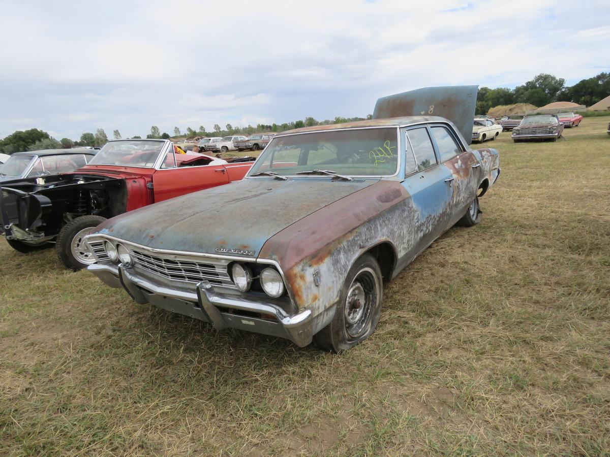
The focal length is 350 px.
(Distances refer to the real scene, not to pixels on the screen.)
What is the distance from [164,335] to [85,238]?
1.03 m

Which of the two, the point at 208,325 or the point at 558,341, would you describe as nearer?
the point at 558,341

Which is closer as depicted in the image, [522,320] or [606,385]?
[606,385]

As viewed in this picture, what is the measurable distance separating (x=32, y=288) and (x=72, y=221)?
913 mm

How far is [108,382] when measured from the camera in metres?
2.42

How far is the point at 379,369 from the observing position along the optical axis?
2324 millimetres

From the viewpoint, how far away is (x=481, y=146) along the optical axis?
18500 mm

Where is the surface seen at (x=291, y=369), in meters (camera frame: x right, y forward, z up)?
(-0.09, 2.40, -0.96)

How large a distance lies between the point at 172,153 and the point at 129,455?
15.2 ft

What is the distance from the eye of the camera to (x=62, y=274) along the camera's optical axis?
445 centimetres

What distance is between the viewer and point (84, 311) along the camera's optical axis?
11.4 ft

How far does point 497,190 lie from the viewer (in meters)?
7.06

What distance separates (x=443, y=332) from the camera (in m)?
2.68

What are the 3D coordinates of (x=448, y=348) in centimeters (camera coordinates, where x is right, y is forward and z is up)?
(102, 250, -85)

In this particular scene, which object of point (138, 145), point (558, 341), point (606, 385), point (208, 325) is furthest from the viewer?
point (138, 145)

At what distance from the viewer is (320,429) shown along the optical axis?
1.95 meters

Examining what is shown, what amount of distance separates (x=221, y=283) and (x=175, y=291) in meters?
0.34

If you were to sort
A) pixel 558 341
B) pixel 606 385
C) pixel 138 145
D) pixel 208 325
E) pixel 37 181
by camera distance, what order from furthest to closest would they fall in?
pixel 138 145 → pixel 37 181 → pixel 208 325 → pixel 558 341 → pixel 606 385

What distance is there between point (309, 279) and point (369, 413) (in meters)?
0.86

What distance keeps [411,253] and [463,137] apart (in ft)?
10.8

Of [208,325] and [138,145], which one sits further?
[138,145]

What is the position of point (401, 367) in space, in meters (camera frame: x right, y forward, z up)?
(0.64, 2.34, -0.93)

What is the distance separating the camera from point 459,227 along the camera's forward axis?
5.00m
